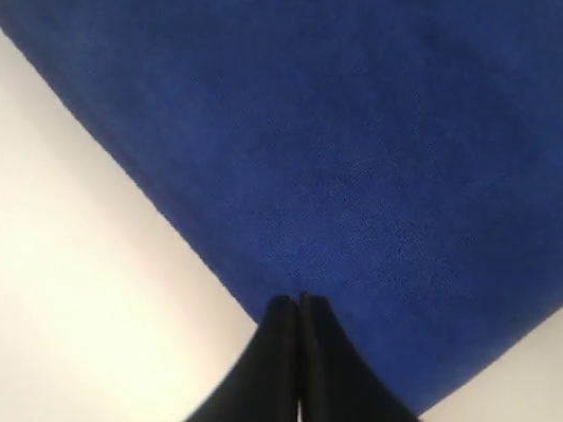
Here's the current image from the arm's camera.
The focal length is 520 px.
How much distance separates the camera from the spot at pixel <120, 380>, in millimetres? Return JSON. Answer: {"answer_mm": 212}
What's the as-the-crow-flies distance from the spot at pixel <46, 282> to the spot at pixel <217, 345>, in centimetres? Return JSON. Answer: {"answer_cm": 7.0}
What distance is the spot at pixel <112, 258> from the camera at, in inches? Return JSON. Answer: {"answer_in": 7.9}
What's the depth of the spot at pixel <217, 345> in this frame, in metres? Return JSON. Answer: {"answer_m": 0.215}
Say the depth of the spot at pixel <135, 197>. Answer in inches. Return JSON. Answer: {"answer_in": 7.8}
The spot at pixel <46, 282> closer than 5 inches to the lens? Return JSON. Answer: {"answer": false}
